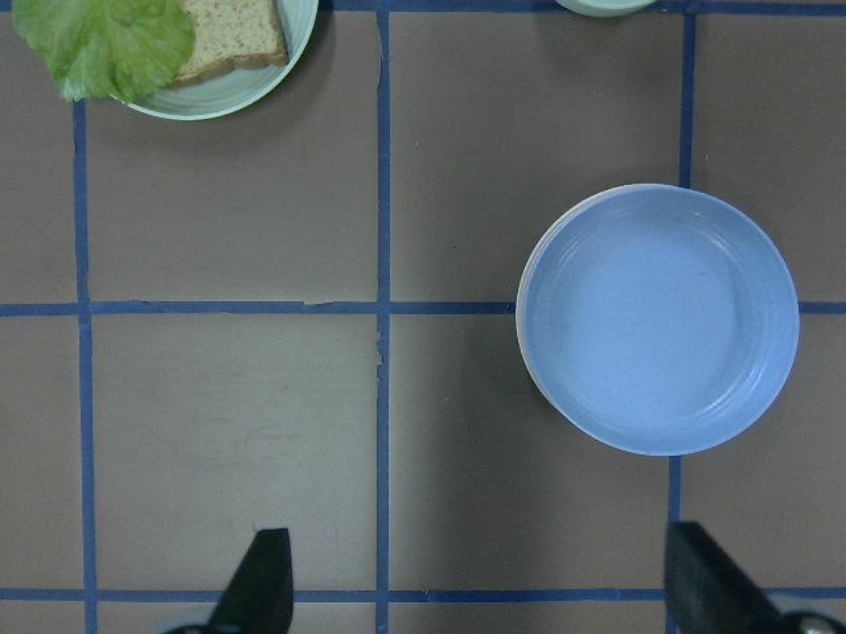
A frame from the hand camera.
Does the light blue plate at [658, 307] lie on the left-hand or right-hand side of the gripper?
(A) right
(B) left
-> (A) right
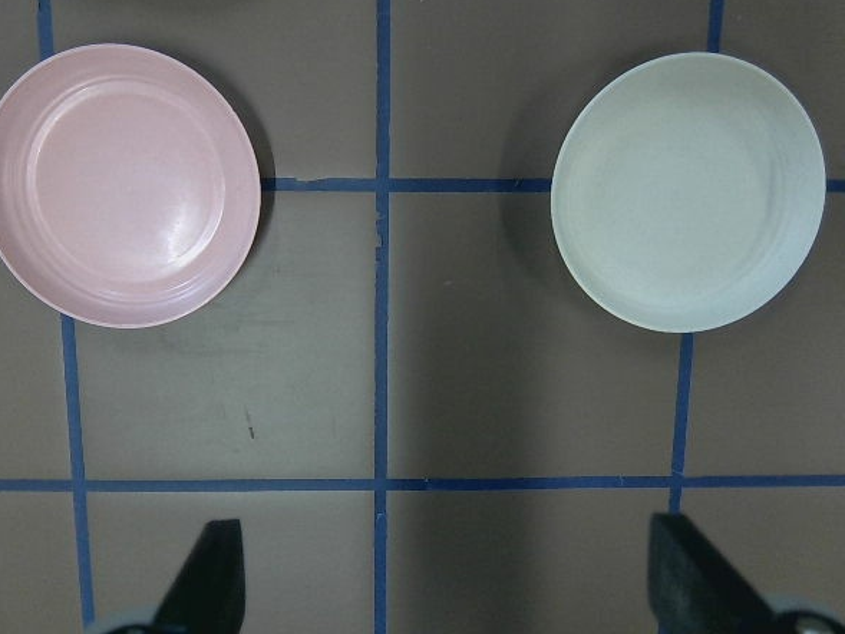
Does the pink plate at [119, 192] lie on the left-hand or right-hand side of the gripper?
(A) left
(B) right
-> (A) left
